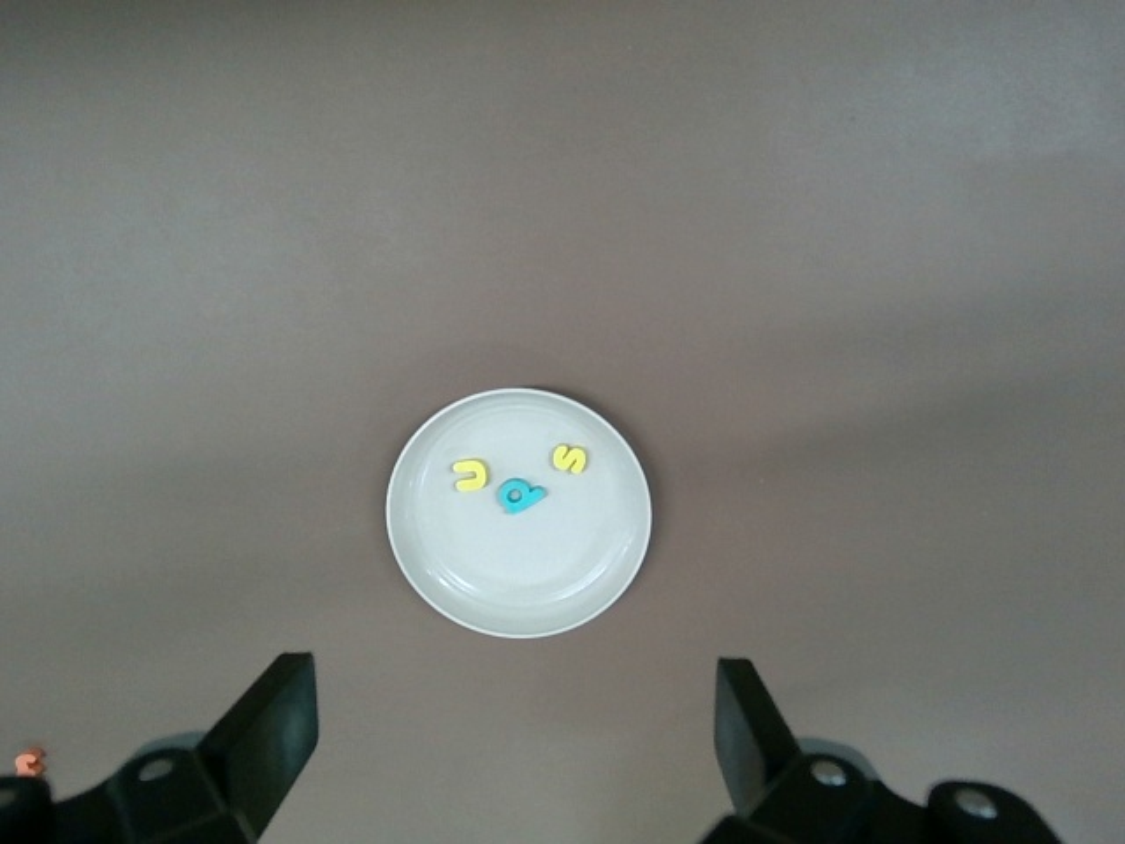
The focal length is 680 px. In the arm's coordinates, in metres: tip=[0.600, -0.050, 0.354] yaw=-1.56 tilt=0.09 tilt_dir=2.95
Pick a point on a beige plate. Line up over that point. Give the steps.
Beige plate: pixel (529, 563)
Where the gripper would land: (555, 411)
Gap right in the picture ~ -0.022 m
Gap up in the picture ~ -0.124 m
Picture right, in the arm's axes = (cos(yaw), sin(yaw)) = (cos(-1.56), sin(-1.56)) = (0.011, -1.000)
Picture up, in the arm's axes = (-sin(yaw), cos(yaw)) = (1.000, 0.011)
Move = gap right * picture right + gap up * picture up = -0.022 * (0.011, -1.000) + (-0.124) * (1.000, 0.011) = (-0.124, 0.021) m
Goal = tip + move = (0.600, -0.050) + (-0.124, 0.021) = (0.476, -0.029) m
Distance to move = sqrt((-0.124)**2 + 0.021**2) = 0.126 m
Lined up before the move (within 0.02 m)? 0.126 >= 0.02, so no
